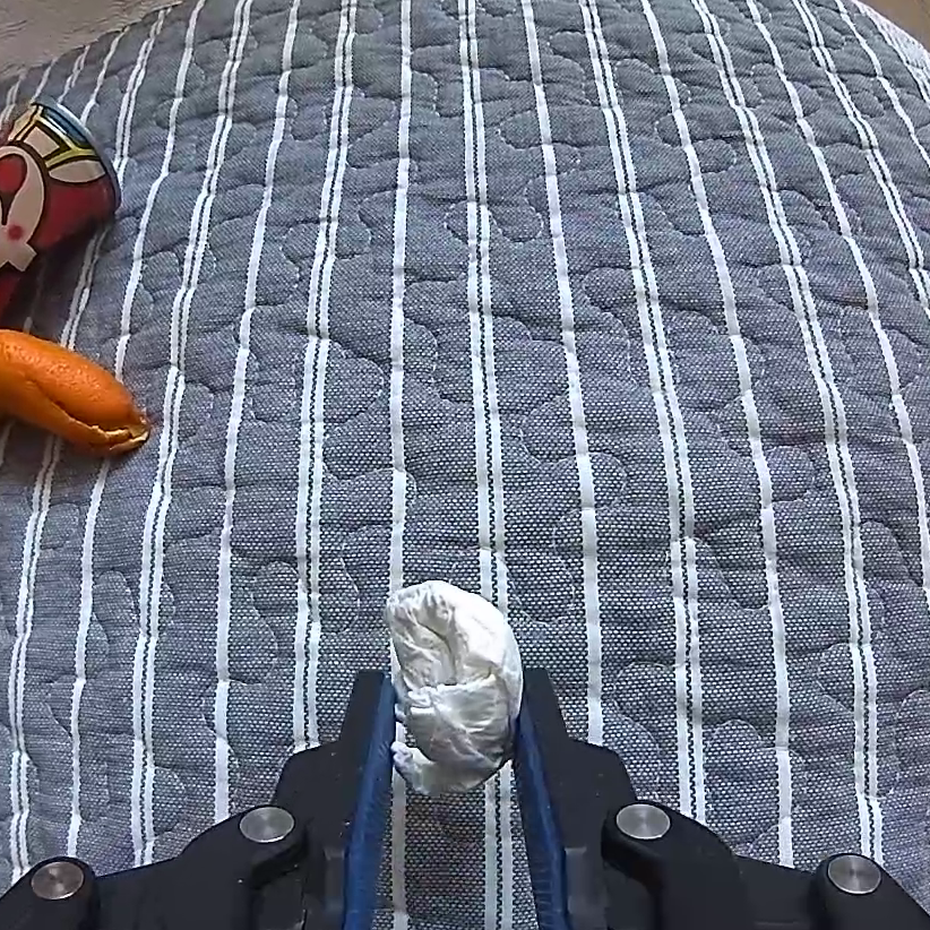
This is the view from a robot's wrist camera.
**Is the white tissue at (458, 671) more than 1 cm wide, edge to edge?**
Yes

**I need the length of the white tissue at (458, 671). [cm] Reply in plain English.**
My estimate is 3.6 cm.

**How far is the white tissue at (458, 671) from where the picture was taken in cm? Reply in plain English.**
I'd estimate 11.2 cm.

